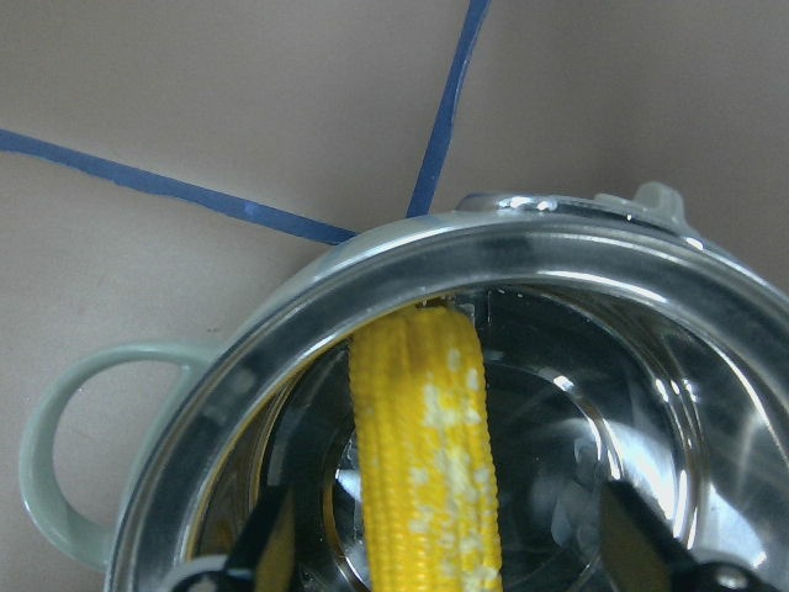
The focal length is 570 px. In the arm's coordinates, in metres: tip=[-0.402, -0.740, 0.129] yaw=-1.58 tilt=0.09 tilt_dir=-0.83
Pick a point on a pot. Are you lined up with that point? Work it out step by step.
Pot: pixel (636, 345)
Going straight down, the gripper lands at: (429, 466)
Offset right in the image: about 0.089 m
Offset up in the image: about 0.033 m
Image right, in the arm's axes = (cos(yaw), sin(yaw)) = (cos(-1.58), sin(-1.58)) = (-0.009, -1.000)
Image up, in the arm's axes = (-sin(yaw), cos(yaw)) = (1.000, -0.009)
Move = offset right * image right + offset up * image up = 0.089 * (-0.009, -1.000) + 0.033 * (1.000, -0.009) = (0.032, -0.089) m
New position = tip + move = (-0.402, -0.740) + (0.032, -0.089) = (-0.370, -0.829) m
Distance to move = sqrt(0.032^2 + (-0.089)^2) = 0.095 m
Lined up (within 0.02 m)? 0.095 >= 0.02, so no
